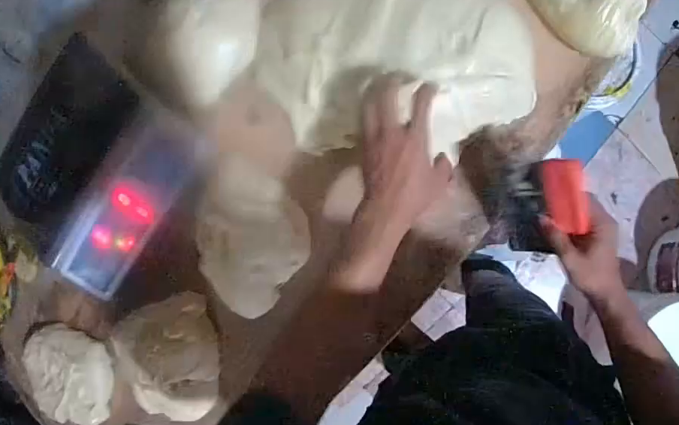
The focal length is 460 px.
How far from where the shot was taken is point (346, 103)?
1.902 feet

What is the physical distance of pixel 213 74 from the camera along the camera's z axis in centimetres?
63.7

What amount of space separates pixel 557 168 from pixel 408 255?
23.1cm

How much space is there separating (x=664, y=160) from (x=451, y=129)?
113.4 centimetres

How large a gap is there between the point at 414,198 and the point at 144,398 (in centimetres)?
54.4

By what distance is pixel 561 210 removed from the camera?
47.0 cm

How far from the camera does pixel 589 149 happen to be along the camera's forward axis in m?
1.31

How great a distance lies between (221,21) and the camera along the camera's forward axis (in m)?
0.64

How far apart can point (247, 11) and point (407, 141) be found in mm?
365

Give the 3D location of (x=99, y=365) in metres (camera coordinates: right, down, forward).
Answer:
(-0.416, 0.271, 0.691)

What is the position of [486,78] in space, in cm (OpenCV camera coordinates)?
(18.8, -17.0, 55.1)

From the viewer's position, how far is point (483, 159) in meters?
0.61

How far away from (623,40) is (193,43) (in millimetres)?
630

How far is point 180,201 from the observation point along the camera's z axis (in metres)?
0.65

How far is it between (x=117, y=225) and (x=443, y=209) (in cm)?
47.7

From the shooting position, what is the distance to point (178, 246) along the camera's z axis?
67.3cm

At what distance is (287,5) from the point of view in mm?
613

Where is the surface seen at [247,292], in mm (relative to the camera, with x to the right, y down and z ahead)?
(-123, 108, 608)
